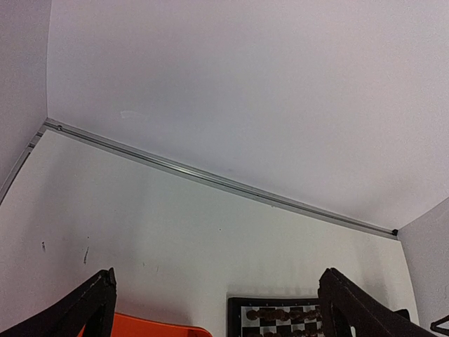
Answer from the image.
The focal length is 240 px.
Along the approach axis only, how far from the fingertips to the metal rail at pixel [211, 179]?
0.358 m
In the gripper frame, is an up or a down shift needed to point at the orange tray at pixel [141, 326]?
down
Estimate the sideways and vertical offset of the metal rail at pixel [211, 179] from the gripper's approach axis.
left by 0.014 m and down by 0.143 m
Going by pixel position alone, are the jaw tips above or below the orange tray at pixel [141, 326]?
above
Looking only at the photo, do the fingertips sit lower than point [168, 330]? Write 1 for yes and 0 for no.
0
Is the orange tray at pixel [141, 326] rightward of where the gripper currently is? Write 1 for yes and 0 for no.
0
